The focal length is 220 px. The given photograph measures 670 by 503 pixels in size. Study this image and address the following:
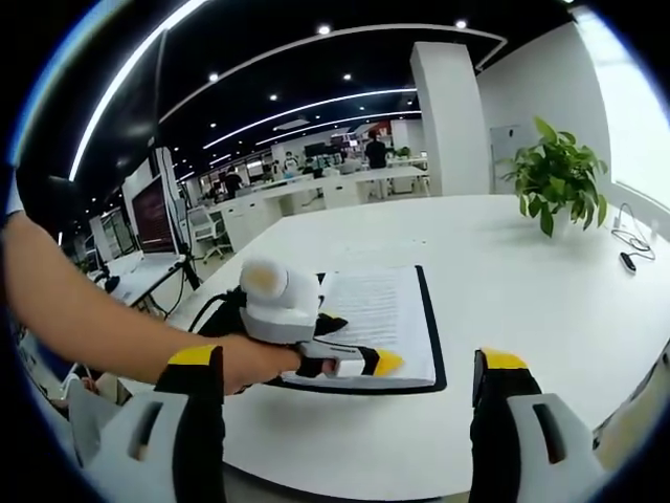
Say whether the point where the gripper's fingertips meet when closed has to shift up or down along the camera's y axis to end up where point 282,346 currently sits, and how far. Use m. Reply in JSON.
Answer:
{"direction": "down", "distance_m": 0.022}

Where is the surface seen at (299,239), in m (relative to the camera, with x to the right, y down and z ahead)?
(-0.169, -0.069, 0.837)

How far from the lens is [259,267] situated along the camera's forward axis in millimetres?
169

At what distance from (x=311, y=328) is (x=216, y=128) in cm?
581.0

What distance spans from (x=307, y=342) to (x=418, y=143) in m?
6.88

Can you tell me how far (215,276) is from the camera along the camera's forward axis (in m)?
0.68

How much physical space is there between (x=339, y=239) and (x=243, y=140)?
20.051 feet

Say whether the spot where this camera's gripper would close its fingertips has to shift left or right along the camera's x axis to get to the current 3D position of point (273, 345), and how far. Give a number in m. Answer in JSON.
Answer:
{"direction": "left", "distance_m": 0.069}

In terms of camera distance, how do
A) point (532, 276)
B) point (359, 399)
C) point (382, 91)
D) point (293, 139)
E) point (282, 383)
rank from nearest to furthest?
point (359, 399)
point (282, 383)
point (532, 276)
point (382, 91)
point (293, 139)

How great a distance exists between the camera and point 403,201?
1.10 metres

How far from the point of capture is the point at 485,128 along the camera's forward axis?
206.7 cm

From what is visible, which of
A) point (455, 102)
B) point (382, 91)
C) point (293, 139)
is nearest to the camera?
point (455, 102)

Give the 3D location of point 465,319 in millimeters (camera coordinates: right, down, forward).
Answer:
(202, 102, 318)

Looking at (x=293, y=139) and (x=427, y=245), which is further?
(x=293, y=139)

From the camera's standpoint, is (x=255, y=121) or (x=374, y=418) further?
(x=255, y=121)

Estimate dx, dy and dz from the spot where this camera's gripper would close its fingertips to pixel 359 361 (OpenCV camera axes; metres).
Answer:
(0.012, 0.042, 0.079)

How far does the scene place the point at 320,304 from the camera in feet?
1.38

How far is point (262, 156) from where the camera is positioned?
5.49 metres

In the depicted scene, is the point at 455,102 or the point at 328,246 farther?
the point at 455,102

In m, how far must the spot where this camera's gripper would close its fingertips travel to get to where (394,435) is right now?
0.16

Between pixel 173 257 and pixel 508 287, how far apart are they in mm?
823

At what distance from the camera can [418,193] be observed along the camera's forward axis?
444.6cm

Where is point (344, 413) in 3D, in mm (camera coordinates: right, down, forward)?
(1, 190, 221)

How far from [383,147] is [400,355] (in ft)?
15.31

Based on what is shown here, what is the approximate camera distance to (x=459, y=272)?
438 mm

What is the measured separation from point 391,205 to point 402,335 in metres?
0.84

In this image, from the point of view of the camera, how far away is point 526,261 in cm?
40.9
